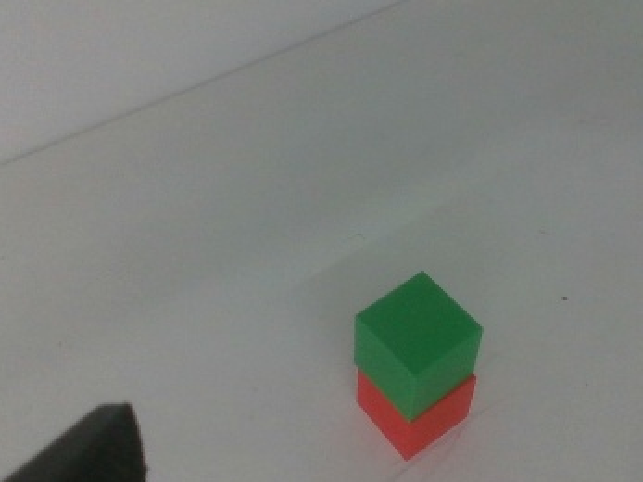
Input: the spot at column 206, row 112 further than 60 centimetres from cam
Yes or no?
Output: yes
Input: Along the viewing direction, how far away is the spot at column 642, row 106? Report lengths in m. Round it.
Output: 0.73 metres
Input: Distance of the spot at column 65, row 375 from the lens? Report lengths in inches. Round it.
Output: 22 inches
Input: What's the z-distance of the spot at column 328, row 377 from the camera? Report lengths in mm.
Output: 555 millimetres
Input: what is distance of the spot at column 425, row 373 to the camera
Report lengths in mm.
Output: 436 millimetres
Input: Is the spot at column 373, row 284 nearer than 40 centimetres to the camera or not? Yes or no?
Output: no
